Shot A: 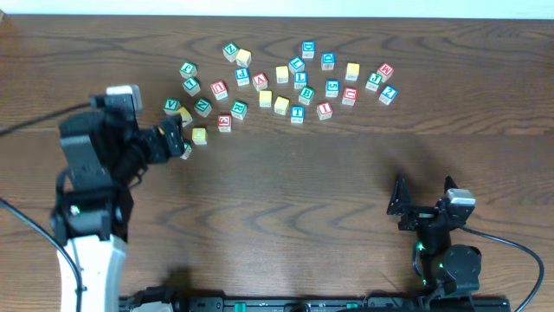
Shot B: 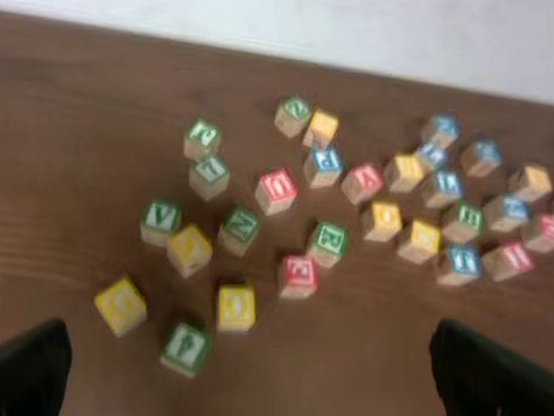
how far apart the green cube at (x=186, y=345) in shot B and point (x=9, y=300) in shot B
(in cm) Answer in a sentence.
The straight-line distance between the green cube at (x=186, y=345) in shot B and point (x=9, y=300) in shot B is 15.7 cm.
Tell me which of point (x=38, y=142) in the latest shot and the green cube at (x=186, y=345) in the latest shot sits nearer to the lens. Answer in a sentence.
Between the green cube at (x=186, y=345) in the latest shot and point (x=38, y=142) in the latest shot, the nearer to the camera turns out to be the green cube at (x=186, y=345) in the latest shot.
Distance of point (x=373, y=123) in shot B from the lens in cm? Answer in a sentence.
From the lens, point (x=373, y=123) in shot B is about 51.3 cm away.
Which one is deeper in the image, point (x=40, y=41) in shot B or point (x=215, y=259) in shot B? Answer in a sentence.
Comparing how far point (x=215, y=259) in shot B and point (x=40, y=41) in shot B are from the camera, the farther is point (x=40, y=41) in shot B.
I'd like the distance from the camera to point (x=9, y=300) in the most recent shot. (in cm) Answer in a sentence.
Point (x=9, y=300) in the most recent shot is at a depth of 29.7 cm.
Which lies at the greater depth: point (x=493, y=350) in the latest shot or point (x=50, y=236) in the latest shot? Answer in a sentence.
Of point (x=493, y=350) in the latest shot and point (x=50, y=236) in the latest shot, the camera is farther from point (x=50, y=236) in the latest shot.
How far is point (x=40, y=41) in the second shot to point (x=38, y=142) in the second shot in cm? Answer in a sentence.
The real-world distance between point (x=40, y=41) in the second shot and point (x=38, y=142) in the second shot is approximately 16.1 cm.
